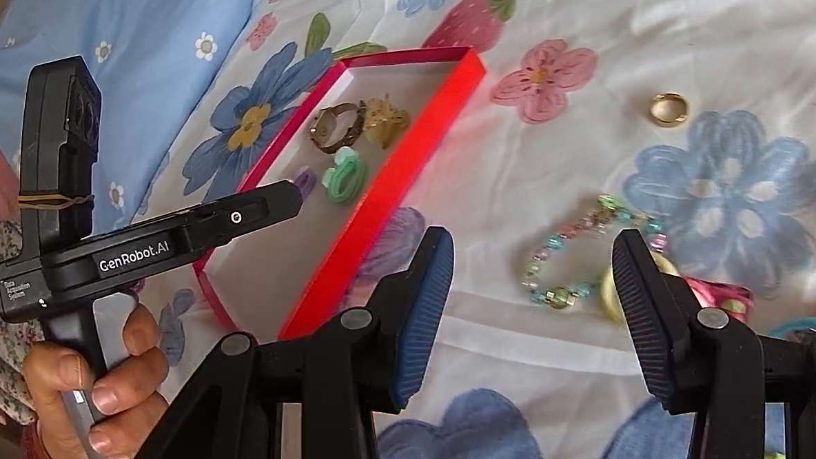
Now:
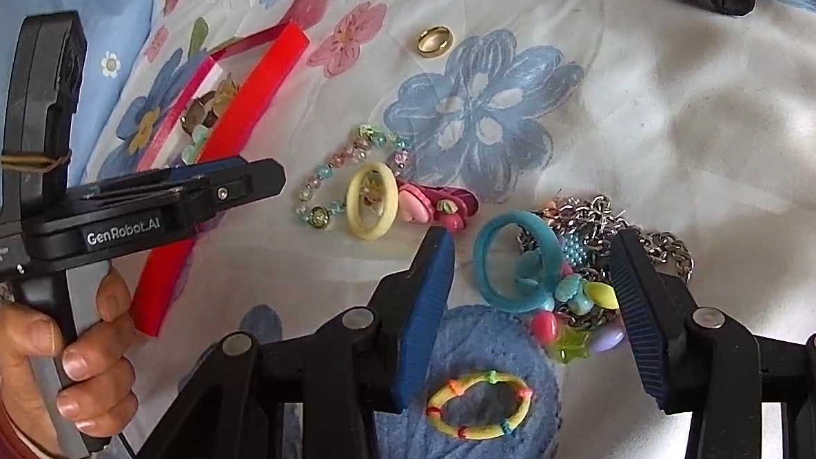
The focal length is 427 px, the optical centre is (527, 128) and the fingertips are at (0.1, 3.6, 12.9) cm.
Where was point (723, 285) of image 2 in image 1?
out of view
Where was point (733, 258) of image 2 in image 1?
out of view
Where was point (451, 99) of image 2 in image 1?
[704, 182]
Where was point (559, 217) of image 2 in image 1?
out of view
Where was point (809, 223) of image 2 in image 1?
out of view
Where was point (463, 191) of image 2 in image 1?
[742, 289]
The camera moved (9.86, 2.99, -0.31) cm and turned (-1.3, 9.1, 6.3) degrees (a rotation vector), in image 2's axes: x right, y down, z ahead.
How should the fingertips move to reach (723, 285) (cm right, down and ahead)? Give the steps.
Same point in image 1: out of view, so can't triangulate
Depth by eye ≈ 11.8 cm
Right of the camera ≈ 6.2 cm
Down from the camera ≈ 5.0 cm
Offset = (right, down, depth) - fingertips = (6.2, 5.0, 11.8) - (0.1, 3.6, 12.9) = (6.1, 1.4, -1.1) cm
Between the fingers? no
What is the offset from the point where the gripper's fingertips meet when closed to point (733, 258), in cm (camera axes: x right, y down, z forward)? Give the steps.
Same point in image 1: out of view, so can't triangulate
Depth by eye ≈ 12.3 cm
Right of the camera ≈ 6.7 cm
Down from the camera ≈ 4.2 cm
Offset = (right, down, depth) - fingertips = (6.7, 4.2, 12.3) - (0.1, 3.6, 12.9) = (6.6, 0.6, -0.6) cm
Between the fingers? no
